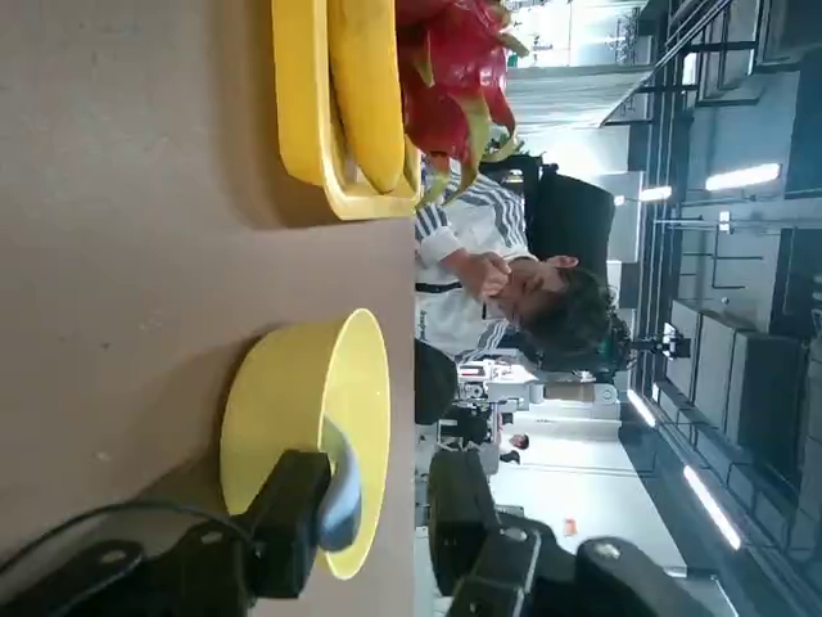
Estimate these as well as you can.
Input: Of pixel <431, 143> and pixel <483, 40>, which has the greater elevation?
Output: pixel <483, 40>
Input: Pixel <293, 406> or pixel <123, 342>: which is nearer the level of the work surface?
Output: pixel <123, 342>
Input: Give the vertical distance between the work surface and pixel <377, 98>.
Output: 32 mm
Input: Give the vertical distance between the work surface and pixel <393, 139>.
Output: 37 mm
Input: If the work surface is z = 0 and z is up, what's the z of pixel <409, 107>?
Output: 41 mm
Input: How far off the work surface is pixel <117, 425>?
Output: 0 mm
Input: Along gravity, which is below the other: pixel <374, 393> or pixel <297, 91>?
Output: pixel <297, 91>
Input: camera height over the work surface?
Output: 113 mm
